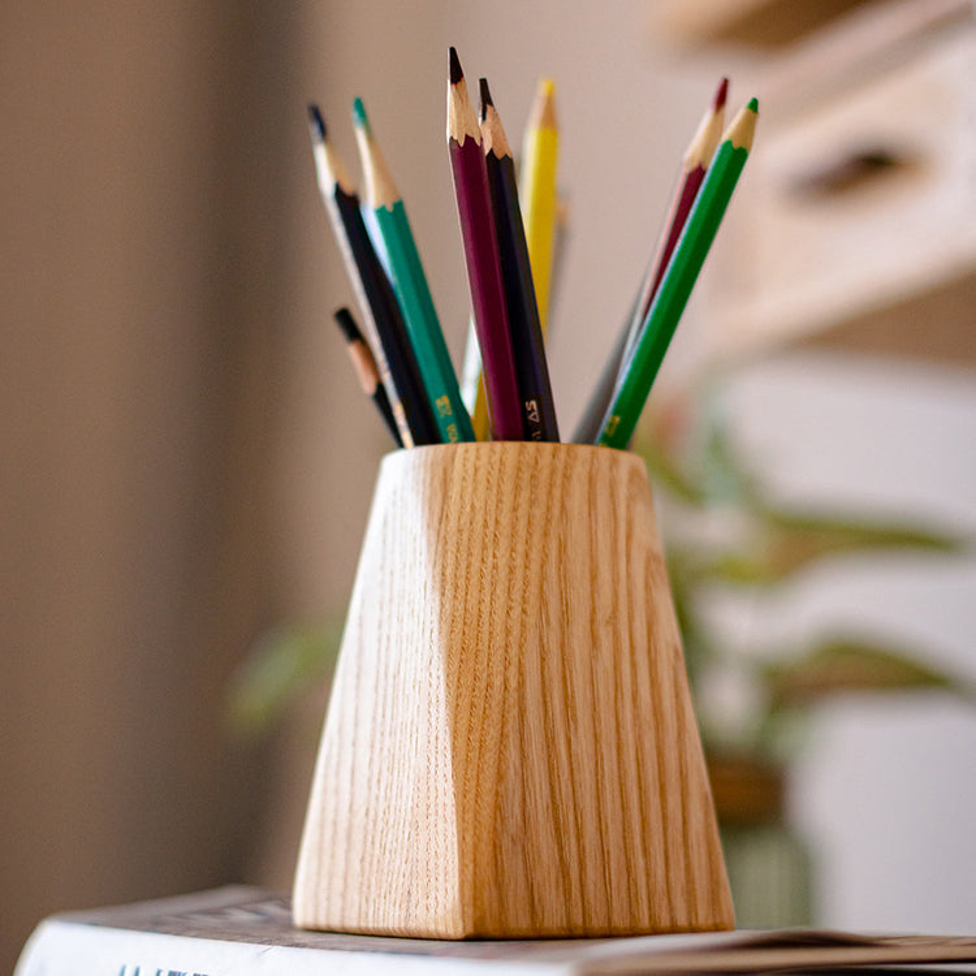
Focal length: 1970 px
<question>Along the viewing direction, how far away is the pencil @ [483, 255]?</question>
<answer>Estimated at 40.6 cm.</answer>
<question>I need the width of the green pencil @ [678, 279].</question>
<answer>My estimate is 0.7 cm.</answer>
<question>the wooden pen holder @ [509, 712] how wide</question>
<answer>I'd say 10.0 cm.</answer>
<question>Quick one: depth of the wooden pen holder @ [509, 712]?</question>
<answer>I'd estimate 39.1 cm.</answer>
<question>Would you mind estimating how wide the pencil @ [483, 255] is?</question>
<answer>That'd be about 0.6 cm.</answer>
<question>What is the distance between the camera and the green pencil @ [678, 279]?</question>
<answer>42.0 cm, roughly.</answer>
